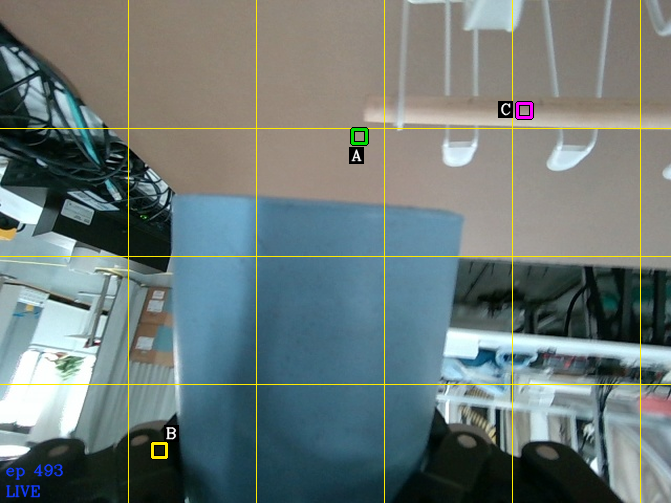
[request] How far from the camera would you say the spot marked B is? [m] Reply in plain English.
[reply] Roughly 0.104 m.
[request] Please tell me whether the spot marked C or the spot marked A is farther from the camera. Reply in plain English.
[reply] The spot marked A is the more distant one.
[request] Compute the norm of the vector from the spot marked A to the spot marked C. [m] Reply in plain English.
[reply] Best guess: 0.344 m.
